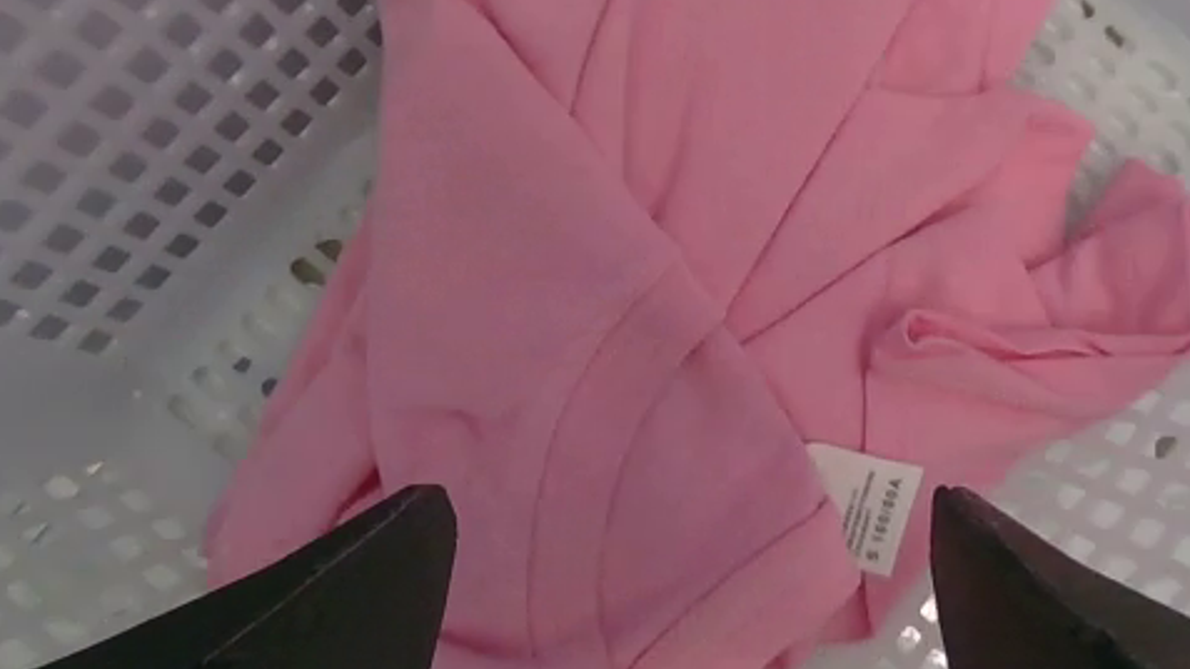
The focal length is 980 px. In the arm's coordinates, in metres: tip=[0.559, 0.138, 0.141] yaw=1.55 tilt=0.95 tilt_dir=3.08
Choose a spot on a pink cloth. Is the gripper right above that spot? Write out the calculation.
Pink cloth: at (717, 208)
Going straight down, the gripper lands at: (681, 487)
Error right in the picture ≈ 0.008 m
Error up in the picture ≈ 0.068 m
Picture right, in the arm's axes = (cos(yaw), sin(yaw)) = (cos(1.55), sin(1.55)) = (0.021, 1.000)
Picture up, in the arm's axes = (-sin(yaw), cos(yaw)) = (-1.000, 0.021)
Move = error right * picture right + error up * picture up = 0.008 * (0.021, 1.000) + 0.068 * (-1.000, 0.021) = (-0.068, 0.009) m
Target = tip + move = (0.559, 0.138) + (-0.068, 0.009) = (0.491, 0.147) m
Length of the move = sqrt((-0.068)^2 + 0.009^2) = 0.069 m
Lined up (within 0.02 m)? 0.069 >= 0.02, so no
